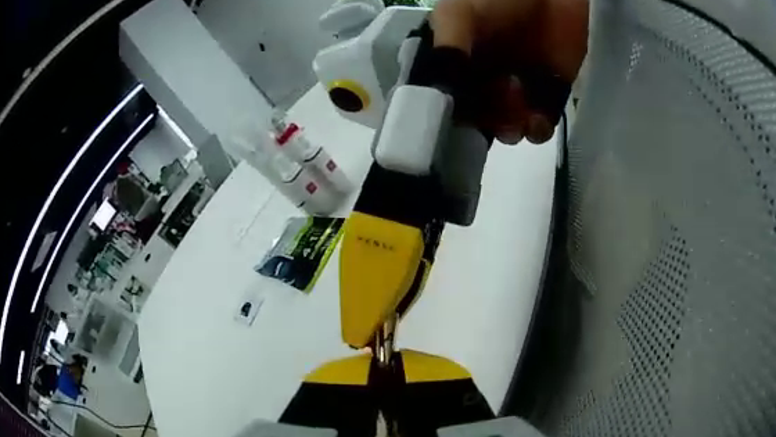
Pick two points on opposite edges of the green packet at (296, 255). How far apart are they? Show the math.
Physical size: about 10.8 cm
Edge pixels: (281, 282), (319, 218)
Size in pixels = sqrt((319 - 281)^2 + (282 - 218)^2) = 74 px
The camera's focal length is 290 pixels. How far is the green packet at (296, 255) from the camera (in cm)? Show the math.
Distance = focal length * physical size / size in pixels = 290 * 10.8 / 74 = 42.3 cm
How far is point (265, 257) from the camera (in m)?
0.45
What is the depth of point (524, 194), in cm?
26.7
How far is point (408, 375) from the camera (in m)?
0.09
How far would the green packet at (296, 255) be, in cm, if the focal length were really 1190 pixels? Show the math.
Distance = focal length * physical size / size in pixels = 1190 * 10.8 / 74 = 173.7 cm
